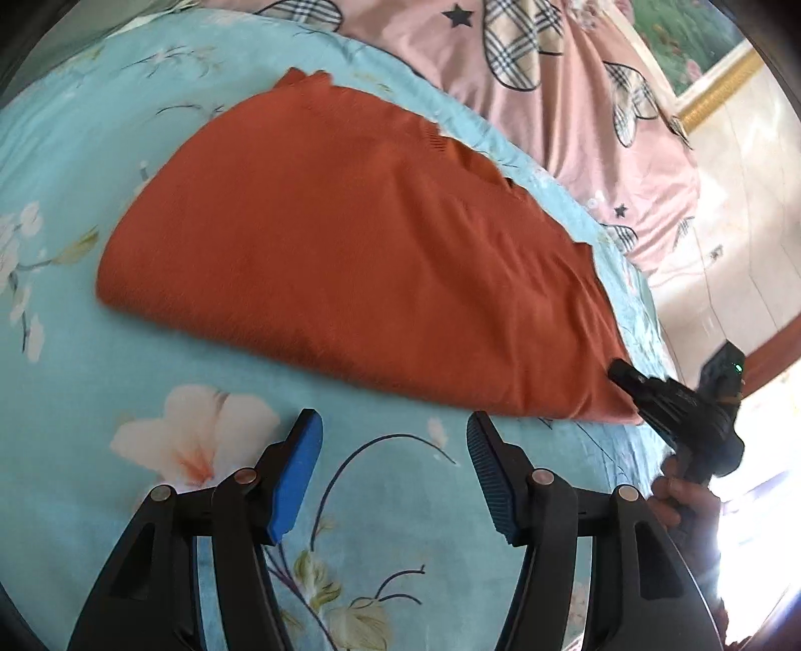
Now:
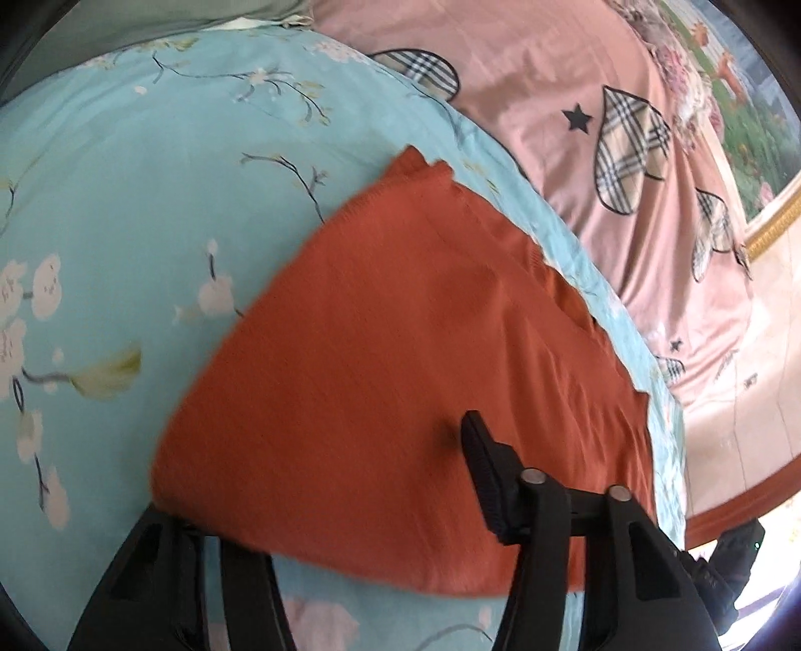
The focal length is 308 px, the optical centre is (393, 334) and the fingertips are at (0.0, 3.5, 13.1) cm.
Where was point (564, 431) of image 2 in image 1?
[481, 258]
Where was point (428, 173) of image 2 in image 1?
[306, 80]
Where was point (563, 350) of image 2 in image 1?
[475, 201]
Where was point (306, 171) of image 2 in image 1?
[209, 106]
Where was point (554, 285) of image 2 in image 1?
[455, 151]
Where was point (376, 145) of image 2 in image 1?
[264, 76]
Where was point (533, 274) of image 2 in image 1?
[431, 144]
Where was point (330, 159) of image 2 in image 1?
[227, 95]
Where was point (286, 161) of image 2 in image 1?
[192, 104]
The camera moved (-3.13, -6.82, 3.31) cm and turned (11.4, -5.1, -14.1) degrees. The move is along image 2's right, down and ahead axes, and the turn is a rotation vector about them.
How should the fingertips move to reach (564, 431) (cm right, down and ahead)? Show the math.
Same point in image 1: (481, 258)
Lens distortion: too large to triangulate
Estimated depth ≈ 18.2 cm
Right of the camera ≈ 11.8 cm
Down from the camera ≈ 6.7 cm
From the fingertips = (right, down, depth) − fingertips = (11.8, 6.7, 18.2) − (0.0, 3.5, 13.1) = (11.8, 3.2, 5.1) cm
Between the fingers? no
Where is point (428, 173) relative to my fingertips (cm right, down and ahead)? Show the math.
Same point in image 1: (306, 80)
Lens distortion: too large to triangulate
Estimated depth ≈ 21.2 cm
Right of the camera ≈ 2.7 cm
Down from the camera ≈ -12.3 cm
From the fingertips = (right, down, depth) − fingertips = (2.7, -12.3, 21.2) − (0.0, 3.5, 13.1) = (2.7, -15.8, 8.1) cm
Between the fingers? no
